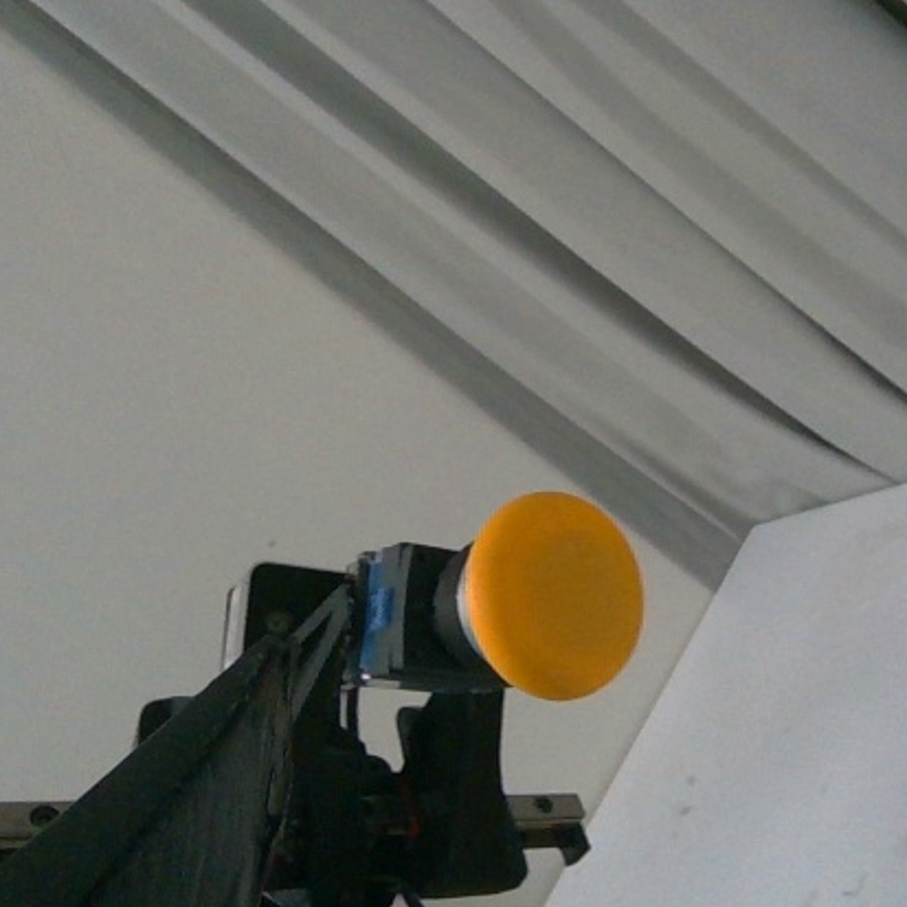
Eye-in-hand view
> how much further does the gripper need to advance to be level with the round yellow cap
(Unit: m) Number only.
0.036
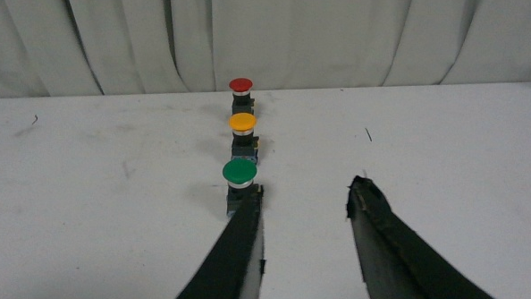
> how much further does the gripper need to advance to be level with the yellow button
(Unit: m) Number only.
0.337
